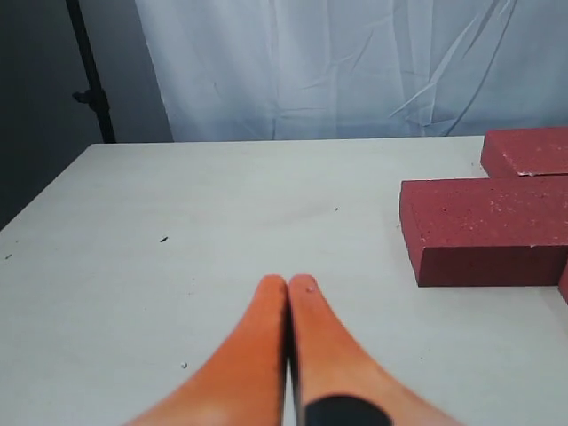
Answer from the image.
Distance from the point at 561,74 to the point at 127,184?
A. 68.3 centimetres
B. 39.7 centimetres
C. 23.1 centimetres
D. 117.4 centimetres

A

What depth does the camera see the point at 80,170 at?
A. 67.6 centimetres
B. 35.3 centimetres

A

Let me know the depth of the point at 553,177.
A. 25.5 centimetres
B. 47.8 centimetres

B

